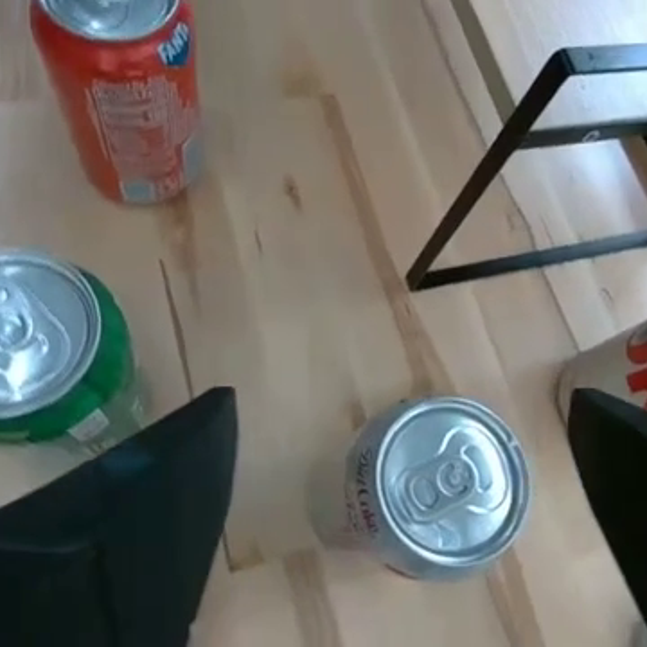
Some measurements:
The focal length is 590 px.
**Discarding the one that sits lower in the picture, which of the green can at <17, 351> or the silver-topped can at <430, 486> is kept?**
the green can

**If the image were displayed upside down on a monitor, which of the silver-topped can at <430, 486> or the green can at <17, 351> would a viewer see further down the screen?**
the green can

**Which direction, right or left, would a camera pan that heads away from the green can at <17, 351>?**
right

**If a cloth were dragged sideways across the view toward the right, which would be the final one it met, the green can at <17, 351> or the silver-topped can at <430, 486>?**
the silver-topped can

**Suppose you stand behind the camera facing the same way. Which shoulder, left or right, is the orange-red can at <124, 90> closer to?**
left

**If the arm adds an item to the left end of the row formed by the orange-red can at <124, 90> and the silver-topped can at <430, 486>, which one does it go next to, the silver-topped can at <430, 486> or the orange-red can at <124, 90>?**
the orange-red can

